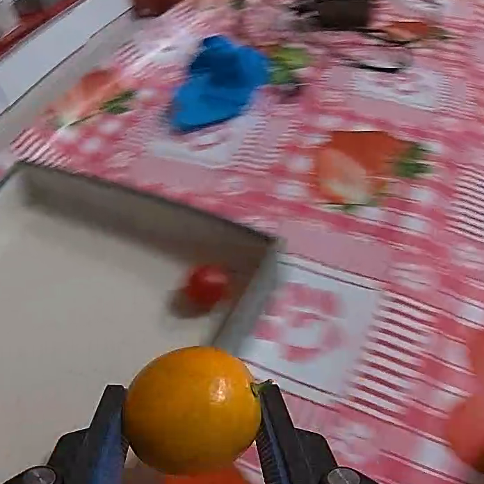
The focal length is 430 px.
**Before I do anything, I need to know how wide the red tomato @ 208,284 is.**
2.3 cm.

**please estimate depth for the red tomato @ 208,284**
21.2 cm.

